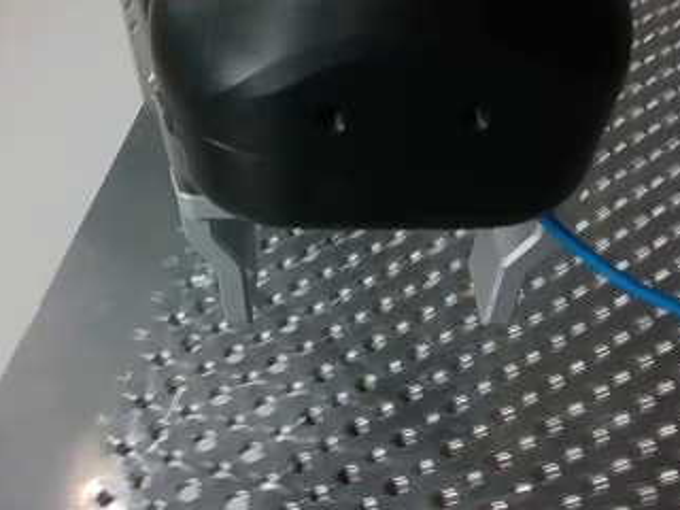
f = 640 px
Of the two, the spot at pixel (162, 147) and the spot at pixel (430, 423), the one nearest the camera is the spot at pixel (430, 423).
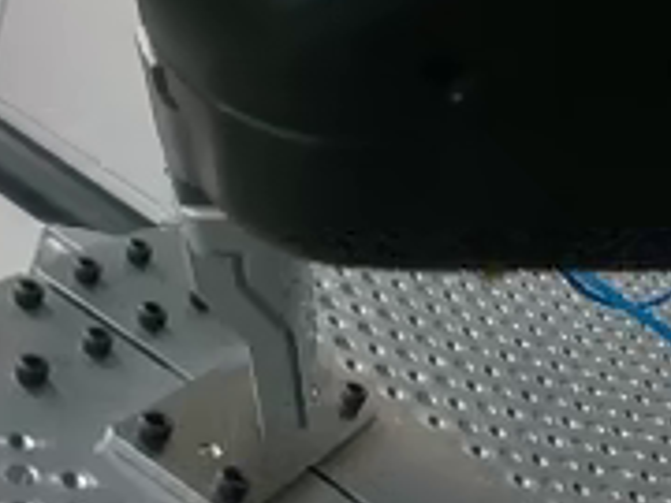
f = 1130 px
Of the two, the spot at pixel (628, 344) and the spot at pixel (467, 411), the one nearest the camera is the spot at pixel (467, 411).
